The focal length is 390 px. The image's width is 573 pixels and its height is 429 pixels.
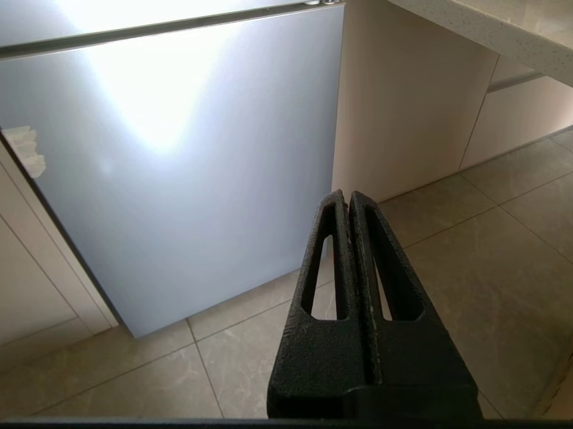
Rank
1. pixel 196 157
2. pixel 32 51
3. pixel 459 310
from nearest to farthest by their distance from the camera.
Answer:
pixel 32 51 < pixel 196 157 < pixel 459 310

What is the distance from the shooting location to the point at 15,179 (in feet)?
2.497

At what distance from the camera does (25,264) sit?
2.888ft

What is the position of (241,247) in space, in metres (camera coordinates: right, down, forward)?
(-0.117, 0.085, 1.030)

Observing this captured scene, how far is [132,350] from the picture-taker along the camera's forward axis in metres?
1.079

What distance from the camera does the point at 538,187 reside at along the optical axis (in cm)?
146.7

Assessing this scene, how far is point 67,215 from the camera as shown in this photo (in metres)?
0.759

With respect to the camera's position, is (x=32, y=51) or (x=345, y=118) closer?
(x=32, y=51)

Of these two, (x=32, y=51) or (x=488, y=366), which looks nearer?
(x=32, y=51)

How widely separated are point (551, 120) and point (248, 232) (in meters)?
1.395

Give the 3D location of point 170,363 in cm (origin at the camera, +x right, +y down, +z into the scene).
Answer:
(-30.6, 39.5, 105.0)

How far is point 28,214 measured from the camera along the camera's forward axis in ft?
2.672

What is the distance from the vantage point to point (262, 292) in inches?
46.91

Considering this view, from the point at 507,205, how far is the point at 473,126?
13.53 inches

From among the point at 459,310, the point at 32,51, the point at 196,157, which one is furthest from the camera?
the point at 459,310

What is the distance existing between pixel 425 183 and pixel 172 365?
1030 millimetres

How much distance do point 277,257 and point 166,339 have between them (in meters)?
0.378

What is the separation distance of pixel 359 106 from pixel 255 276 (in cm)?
55.6

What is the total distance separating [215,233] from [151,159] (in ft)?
0.858

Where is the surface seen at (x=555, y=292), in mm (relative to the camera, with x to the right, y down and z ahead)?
(845, 245, 1156)

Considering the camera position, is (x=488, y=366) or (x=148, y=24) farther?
(x=488, y=366)

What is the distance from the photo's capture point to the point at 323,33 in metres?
0.755

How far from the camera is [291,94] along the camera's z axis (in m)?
0.807
